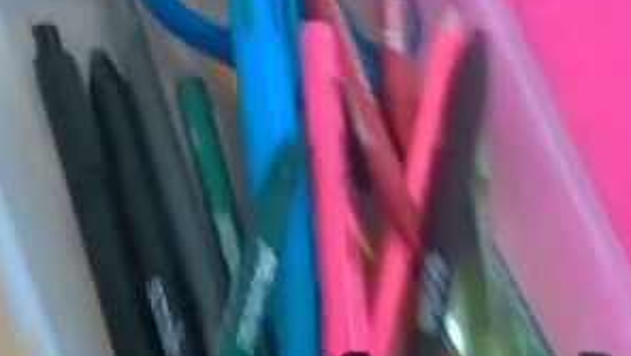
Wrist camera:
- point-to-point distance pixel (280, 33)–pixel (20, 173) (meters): 0.07
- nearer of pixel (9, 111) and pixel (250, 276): pixel (250, 276)
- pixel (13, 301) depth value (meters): 0.17
